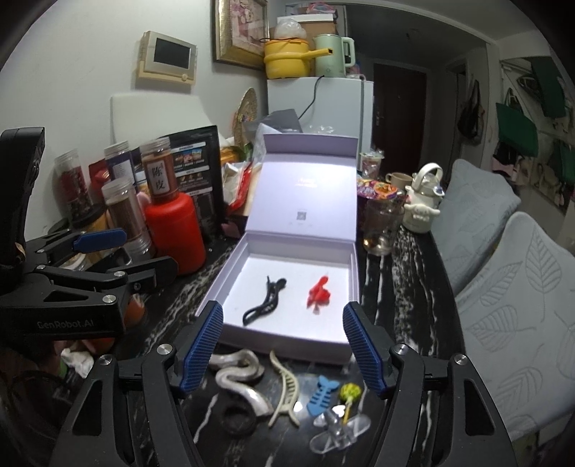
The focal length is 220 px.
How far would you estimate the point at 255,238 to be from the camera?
451mm

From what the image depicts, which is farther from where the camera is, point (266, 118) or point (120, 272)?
point (266, 118)

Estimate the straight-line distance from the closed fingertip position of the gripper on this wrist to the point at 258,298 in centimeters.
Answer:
25.6

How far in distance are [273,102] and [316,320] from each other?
1.009 m

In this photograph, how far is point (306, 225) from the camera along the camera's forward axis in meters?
0.433

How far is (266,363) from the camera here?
279 mm

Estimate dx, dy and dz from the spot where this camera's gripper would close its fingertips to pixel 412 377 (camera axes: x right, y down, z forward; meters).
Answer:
(0.042, 0.008, -0.074)

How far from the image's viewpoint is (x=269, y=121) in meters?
0.594

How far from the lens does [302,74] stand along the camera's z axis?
798mm

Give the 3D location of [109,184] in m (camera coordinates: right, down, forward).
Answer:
(-0.285, -0.100, 0.271)

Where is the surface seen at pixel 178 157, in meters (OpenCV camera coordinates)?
(-0.224, -0.188, 0.408)

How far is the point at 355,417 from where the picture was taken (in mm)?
199

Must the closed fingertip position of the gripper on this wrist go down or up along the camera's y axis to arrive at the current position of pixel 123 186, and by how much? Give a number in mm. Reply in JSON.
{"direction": "up", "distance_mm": 129}

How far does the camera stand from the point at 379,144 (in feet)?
10.474

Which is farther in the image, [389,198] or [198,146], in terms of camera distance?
[389,198]

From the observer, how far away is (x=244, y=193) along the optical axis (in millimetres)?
465

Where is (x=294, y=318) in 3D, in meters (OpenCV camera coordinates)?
(0.019, 0.117, 0.340)

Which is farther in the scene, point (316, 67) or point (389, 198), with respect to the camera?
point (316, 67)

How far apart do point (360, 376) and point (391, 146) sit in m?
3.821

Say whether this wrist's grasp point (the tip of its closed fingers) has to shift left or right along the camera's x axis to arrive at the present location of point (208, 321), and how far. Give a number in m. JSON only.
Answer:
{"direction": "left", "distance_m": 0.035}

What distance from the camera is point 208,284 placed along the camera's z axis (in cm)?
40.9

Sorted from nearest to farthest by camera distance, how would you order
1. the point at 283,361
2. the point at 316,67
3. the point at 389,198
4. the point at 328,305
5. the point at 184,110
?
the point at 283,361 → the point at 328,305 → the point at 389,198 → the point at 184,110 → the point at 316,67

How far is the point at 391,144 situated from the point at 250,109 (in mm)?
3335

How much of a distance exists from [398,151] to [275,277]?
3.726m

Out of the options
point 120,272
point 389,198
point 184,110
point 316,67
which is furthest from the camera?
point 316,67

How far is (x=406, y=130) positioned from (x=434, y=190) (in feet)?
11.182

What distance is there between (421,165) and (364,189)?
347.4 centimetres
